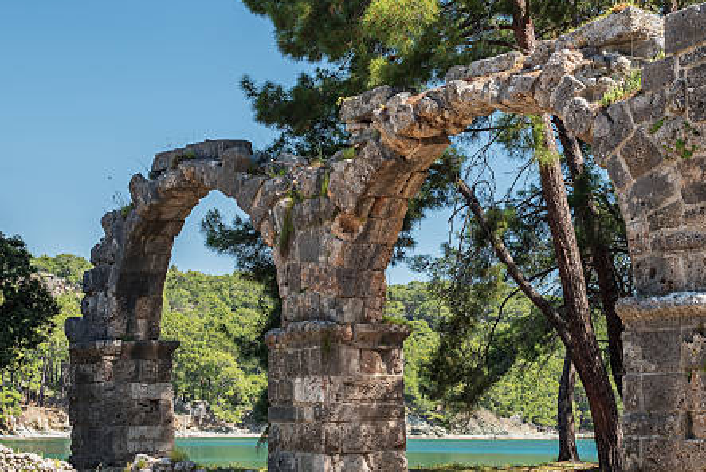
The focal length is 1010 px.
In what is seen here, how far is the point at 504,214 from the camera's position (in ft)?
44.7

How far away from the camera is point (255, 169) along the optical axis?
12.7 meters

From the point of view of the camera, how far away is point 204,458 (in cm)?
2966

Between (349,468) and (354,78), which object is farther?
(354,78)

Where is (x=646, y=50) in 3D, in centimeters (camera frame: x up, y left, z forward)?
(156, -246, 854)

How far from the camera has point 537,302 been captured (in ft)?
43.3

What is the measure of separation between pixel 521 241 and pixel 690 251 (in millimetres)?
7372

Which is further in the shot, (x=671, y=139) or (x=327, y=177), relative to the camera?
(x=327, y=177)

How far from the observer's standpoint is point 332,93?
13.6m

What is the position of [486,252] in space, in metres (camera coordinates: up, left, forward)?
(-0.24, -1.91, 14.40)

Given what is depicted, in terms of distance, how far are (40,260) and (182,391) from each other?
15.7 m

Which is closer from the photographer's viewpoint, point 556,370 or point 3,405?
point 3,405

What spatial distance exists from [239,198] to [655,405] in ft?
21.4

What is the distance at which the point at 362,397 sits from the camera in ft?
36.1

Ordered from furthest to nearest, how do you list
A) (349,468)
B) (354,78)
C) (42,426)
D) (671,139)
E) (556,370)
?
(42,426) > (556,370) > (354,78) > (349,468) > (671,139)

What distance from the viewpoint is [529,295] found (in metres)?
13.4

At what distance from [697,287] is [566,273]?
4760mm

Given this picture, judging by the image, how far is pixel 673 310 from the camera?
24.2ft

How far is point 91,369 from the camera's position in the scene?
585 inches

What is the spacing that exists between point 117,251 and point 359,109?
581 centimetres

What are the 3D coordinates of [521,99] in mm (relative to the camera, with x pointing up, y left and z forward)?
(1227, -1521, 9137)

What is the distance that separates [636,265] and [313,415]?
14.3ft

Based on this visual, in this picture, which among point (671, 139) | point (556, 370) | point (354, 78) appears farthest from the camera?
point (556, 370)
